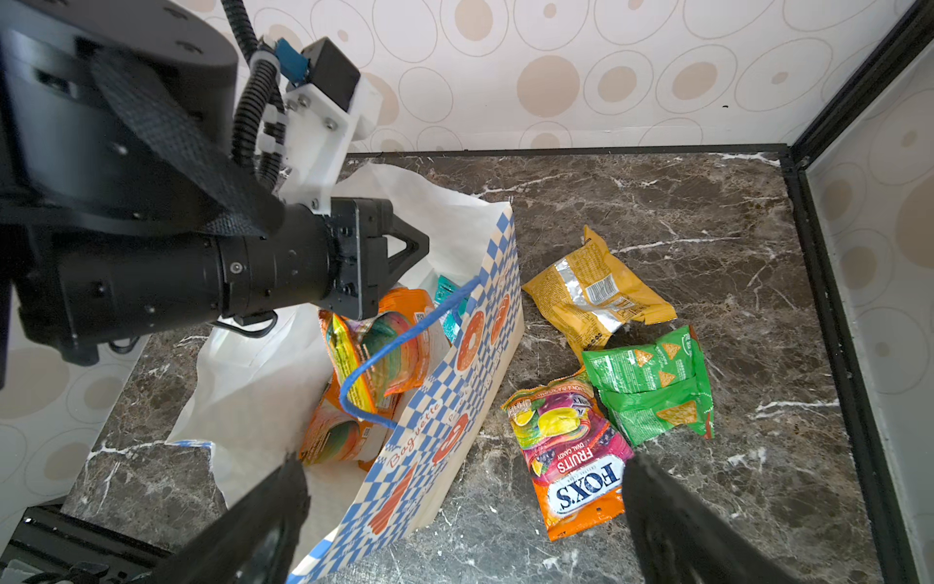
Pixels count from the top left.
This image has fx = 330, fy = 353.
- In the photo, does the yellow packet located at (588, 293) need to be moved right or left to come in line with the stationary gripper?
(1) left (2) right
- (1) left
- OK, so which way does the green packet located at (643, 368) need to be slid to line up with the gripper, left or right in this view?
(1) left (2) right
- (1) left
